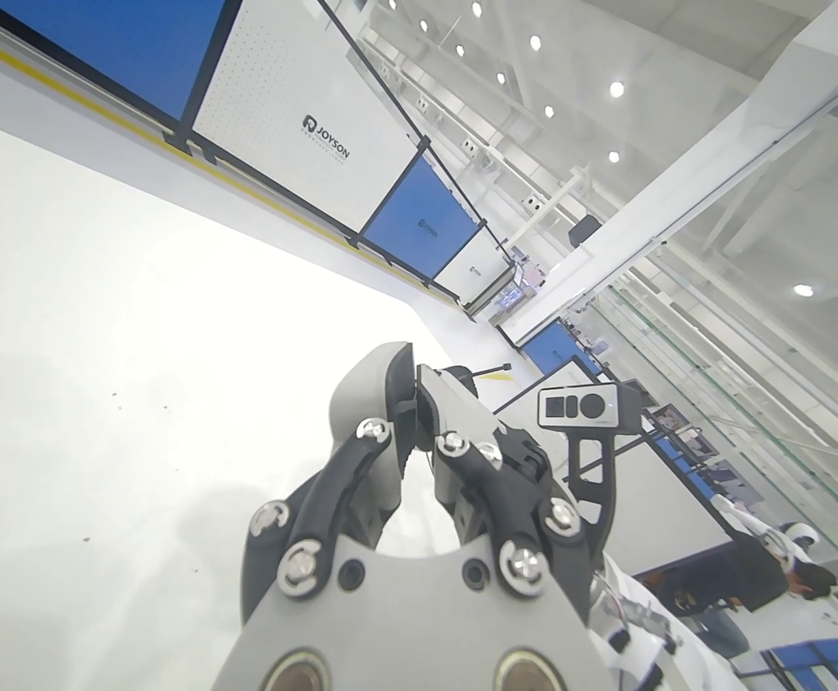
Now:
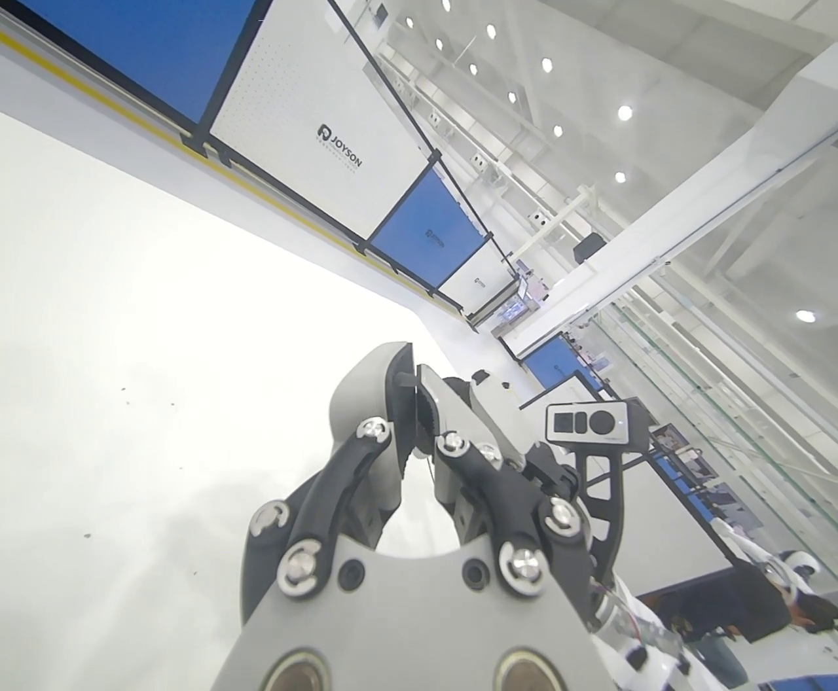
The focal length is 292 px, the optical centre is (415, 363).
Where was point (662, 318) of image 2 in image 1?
[659, 299]
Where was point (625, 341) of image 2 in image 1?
[623, 324]
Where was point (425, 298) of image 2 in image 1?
[421, 289]
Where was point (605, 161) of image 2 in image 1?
[598, 141]
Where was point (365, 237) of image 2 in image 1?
[357, 230]
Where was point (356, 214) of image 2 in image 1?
[347, 207]
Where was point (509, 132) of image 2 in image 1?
[499, 115]
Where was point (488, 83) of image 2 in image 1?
[476, 64]
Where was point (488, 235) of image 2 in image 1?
[482, 223]
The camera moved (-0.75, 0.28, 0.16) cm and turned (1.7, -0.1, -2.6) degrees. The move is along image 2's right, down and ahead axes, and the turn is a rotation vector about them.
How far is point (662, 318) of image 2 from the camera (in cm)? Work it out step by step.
Match in image 1: (659, 299)
Lens distortion: small
Without the rotation = (659, 299) rotated by (-1.7, 0.1, 2.6) degrees = (661, 319)
Disparity in x = 661 - 662 = -1 px, too small to triangulate
Depth ≈ 482.7 cm
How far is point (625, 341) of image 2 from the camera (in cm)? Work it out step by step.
Match in image 1: (623, 324)
Lens distortion: small
Without the rotation = (623, 324) rotated by (-1.7, 0.1, 2.6) degrees = (624, 342)
Disparity in x = 624 - 625 = -1 px, too small to triangulate
Depth ≈ 516.2 cm
